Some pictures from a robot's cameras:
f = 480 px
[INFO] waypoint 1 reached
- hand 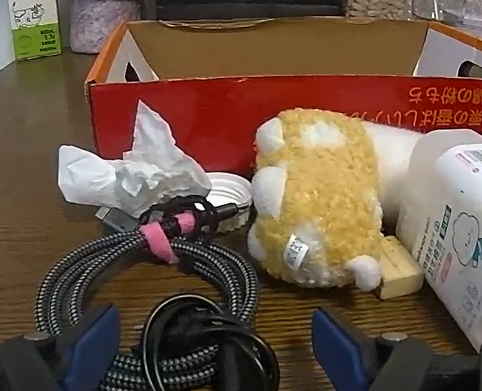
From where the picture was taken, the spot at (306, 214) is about 18 cm away.
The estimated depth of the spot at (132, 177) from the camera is 22 cm.
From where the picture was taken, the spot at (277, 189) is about 19 cm away.
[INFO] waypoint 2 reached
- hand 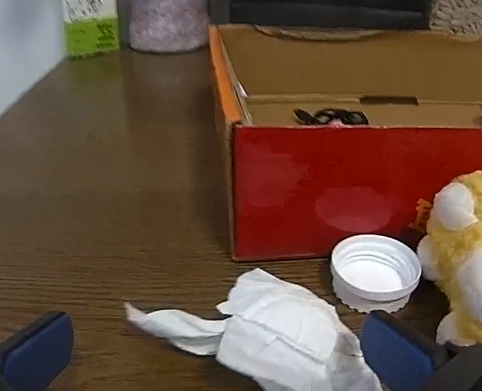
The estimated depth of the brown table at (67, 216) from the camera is 27 cm.
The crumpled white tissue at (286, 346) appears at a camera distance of 16 cm.
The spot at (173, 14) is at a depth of 58 cm.
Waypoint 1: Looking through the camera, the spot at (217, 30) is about 45 cm away.
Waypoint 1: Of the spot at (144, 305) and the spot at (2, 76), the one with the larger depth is the spot at (2, 76).
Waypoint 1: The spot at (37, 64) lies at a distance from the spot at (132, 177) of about 48 cm.
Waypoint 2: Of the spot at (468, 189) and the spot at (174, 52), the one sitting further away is the spot at (174, 52).
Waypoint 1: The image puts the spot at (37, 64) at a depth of 61 cm.
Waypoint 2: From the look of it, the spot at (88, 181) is 31 cm from the camera.
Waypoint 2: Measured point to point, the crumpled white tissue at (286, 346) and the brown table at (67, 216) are 17 cm apart.
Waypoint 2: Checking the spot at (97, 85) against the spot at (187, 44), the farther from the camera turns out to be the spot at (187, 44).
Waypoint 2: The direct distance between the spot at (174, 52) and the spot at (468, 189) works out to 49 cm.
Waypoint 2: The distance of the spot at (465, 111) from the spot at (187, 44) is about 36 cm.
